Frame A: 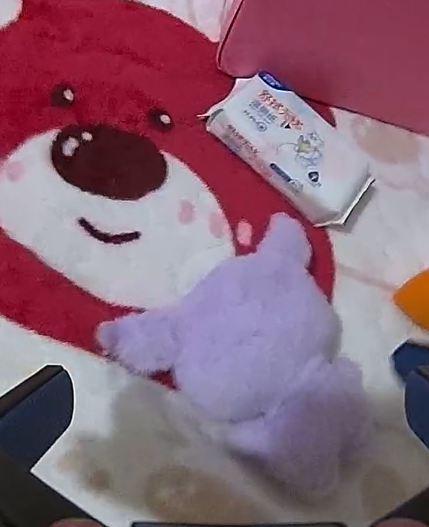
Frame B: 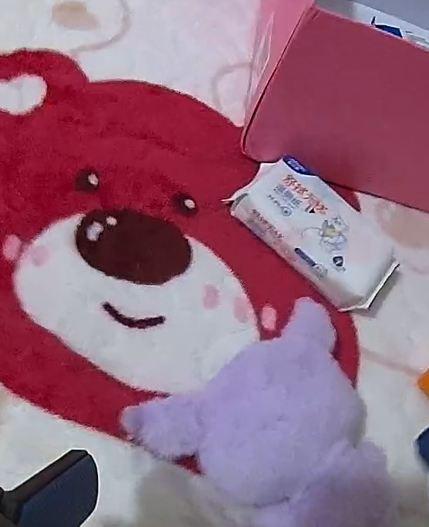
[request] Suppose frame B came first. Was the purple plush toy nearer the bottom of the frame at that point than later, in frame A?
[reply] yes
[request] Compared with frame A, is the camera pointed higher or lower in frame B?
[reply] higher
